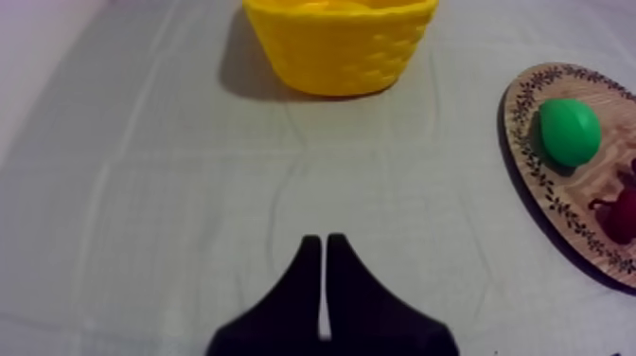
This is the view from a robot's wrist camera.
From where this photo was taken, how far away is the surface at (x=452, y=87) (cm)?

39.5 centimeters.

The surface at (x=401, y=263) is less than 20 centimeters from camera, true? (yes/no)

No.

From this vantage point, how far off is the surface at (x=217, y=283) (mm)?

264 millimeters.

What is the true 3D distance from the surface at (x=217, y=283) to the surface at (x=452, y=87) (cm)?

32.5 centimeters.

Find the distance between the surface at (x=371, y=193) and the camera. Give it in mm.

310 millimeters.

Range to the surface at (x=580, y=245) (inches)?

10.4 inches.

